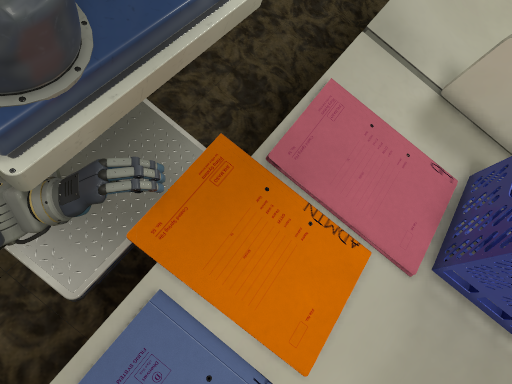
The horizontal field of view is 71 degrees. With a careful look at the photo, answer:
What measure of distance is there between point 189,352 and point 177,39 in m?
0.386

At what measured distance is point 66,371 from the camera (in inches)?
15.65

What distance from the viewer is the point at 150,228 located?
18.76 inches

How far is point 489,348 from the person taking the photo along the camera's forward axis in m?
0.573

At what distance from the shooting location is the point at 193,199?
1.667ft

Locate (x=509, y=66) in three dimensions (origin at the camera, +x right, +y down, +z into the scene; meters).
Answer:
(0.458, -0.227, 0.646)

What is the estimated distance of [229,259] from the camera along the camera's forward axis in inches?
19.42

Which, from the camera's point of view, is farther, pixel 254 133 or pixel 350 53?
pixel 254 133

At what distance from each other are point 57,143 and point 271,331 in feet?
1.124

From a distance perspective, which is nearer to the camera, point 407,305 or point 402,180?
point 407,305

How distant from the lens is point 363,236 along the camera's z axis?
0.573 meters

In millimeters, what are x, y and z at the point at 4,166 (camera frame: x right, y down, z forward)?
(-237, -24, 337)

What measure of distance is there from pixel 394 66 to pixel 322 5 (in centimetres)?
136.5

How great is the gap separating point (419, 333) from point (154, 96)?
48.36 inches

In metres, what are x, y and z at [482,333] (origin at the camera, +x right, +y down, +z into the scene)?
(0.367, 0.229, 0.579)

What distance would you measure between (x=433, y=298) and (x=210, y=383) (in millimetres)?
375

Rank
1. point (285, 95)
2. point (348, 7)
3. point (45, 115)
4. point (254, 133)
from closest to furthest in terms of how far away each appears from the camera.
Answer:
point (45, 115)
point (254, 133)
point (285, 95)
point (348, 7)

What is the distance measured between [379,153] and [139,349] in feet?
1.591

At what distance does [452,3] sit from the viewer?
2.948ft

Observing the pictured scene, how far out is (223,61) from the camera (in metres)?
1.569

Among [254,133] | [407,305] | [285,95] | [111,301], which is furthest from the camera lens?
[285,95]

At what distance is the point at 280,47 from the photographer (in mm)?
1701

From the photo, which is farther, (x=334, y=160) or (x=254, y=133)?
(x=254, y=133)
